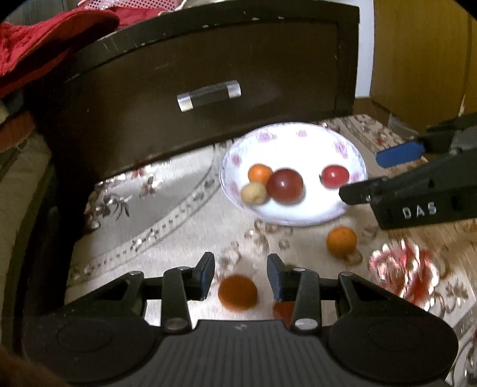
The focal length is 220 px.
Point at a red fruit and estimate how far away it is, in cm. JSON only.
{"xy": [285, 183], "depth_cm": 22.2}
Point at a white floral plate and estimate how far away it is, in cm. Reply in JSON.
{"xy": [305, 148], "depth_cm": 29.8}
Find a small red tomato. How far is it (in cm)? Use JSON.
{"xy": [333, 176], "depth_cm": 23.5}
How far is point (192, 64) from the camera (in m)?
0.248
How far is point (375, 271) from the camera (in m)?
0.183
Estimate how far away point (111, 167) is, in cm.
32.5
